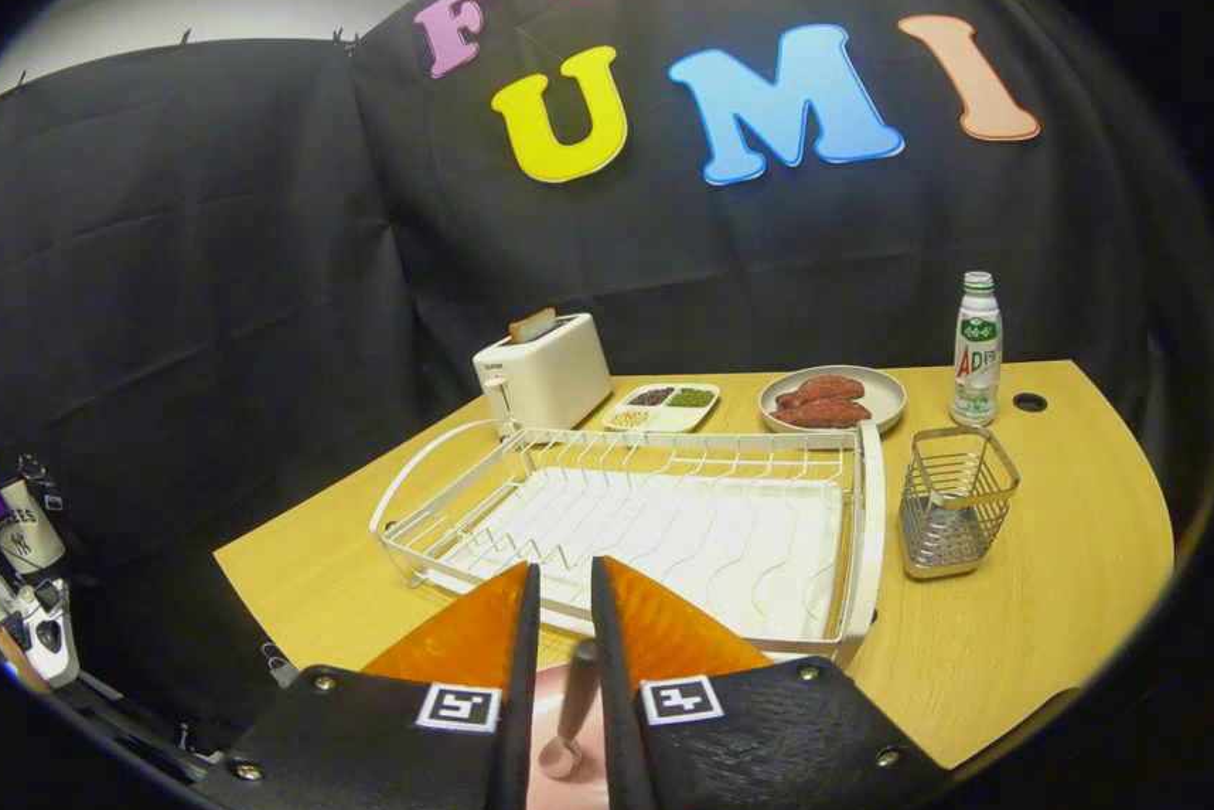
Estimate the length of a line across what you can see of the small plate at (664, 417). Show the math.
Actual span ≈ 15.9 cm
Edge pixels: (611, 407), (712, 407)
Span in pixels = 712 - 611 = 101 px
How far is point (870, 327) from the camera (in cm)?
64.3
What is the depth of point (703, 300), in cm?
81.2
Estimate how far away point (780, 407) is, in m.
0.59
